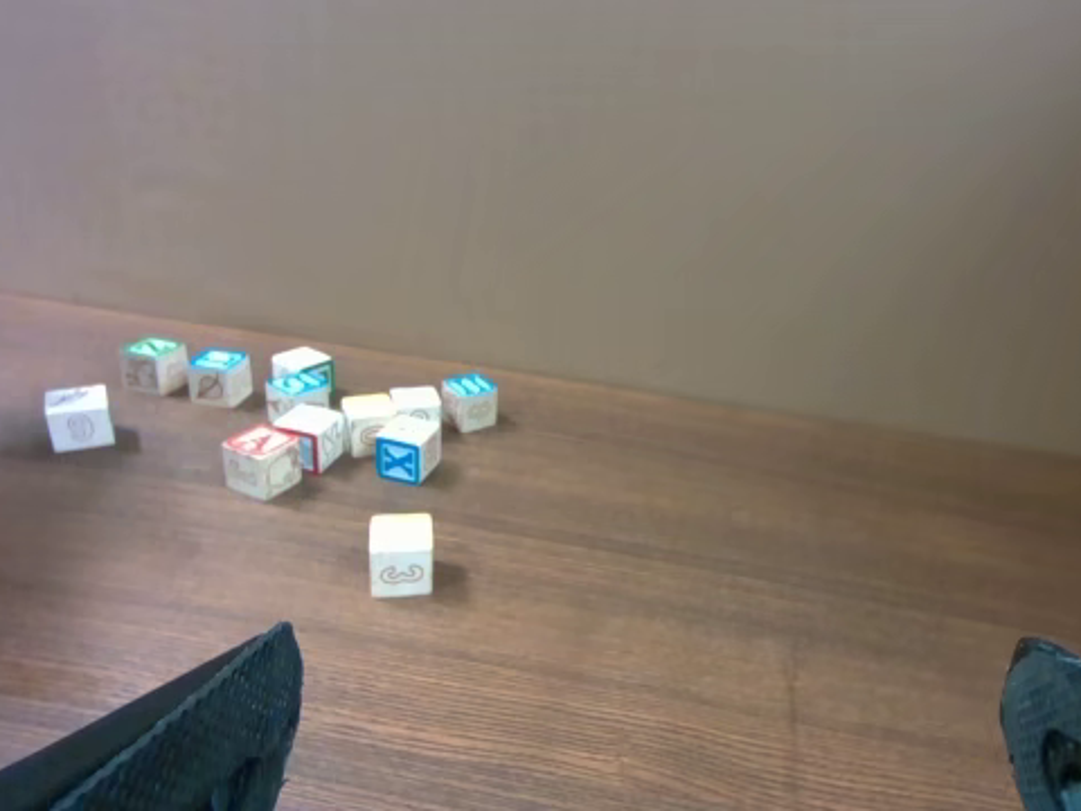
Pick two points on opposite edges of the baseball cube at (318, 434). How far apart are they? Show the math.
Physical span ≈ 4.1 cm
Edge pixels: (299, 406), (335, 458)
Span in pixels = sqrt((335 - 299)^2 + (458 - 406)^2) = 63 px
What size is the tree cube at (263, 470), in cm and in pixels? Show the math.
Physical span ≈ 4.3 cm
Edge pixels: (257, 426), (267, 498)
Span in pixels = sqrt((267 - 257)^2 + (498 - 426)^2) = 73 px
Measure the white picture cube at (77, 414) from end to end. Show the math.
Physical span ≈ 3.6 cm
Edge pixels: (74, 389), (83, 447)
Span in pixels = sqrt((83 - 74)^2 + (447 - 389)^2) = 59 px
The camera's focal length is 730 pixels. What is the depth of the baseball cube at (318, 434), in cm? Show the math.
Distance = focal length * physical span / span in pixels = 730 * 4.1 / 63 = 47.5 cm
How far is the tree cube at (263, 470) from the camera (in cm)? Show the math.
Distance = focal length * physical span / span in pixels = 730 * 4.3 / 73 = 43.0 cm
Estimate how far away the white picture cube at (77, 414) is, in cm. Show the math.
Distance = focal length * physical span / span in pixels = 730 * 3.6 / 59 = 44.5 cm
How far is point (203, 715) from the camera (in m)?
0.075
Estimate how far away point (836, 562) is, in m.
0.451
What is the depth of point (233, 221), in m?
0.607
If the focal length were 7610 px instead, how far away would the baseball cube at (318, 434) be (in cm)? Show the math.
Distance = focal length * physical span / span in pixels = 7610 * 4.1 / 63 = 495.3 cm
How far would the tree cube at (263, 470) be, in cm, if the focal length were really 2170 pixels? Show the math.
Distance = focal length * physical span / span in pixels = 2170 * 4.3 / 73 = 127.8 cm
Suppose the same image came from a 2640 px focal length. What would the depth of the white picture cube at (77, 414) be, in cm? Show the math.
Distance = focal length * physical span / span in pixels = 2640 * 3.6 / 59 = 161.1 cm
